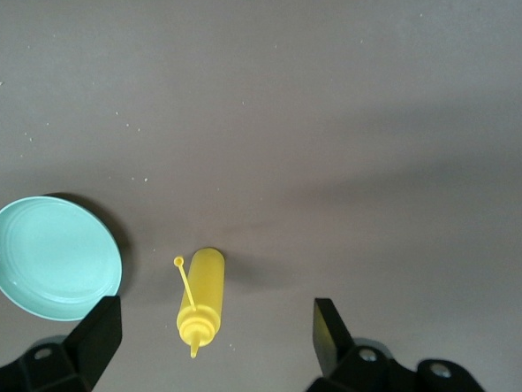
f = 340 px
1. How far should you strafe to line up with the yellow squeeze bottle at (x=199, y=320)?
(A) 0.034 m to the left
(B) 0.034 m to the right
(A) 0.034 m to the left
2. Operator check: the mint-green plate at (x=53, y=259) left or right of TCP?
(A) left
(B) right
(A) left
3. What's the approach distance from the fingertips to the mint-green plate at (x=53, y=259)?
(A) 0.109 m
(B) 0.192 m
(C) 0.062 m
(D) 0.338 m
(D) 0.338 m
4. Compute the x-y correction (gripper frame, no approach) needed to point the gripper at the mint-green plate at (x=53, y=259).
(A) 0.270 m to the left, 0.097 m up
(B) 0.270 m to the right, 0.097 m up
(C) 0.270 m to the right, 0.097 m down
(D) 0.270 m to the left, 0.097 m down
(D) 0.270 m to the left, 0.097 m down
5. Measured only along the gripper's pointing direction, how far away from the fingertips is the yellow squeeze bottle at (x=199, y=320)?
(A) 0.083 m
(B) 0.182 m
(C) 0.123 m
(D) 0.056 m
(B) 0.182 m
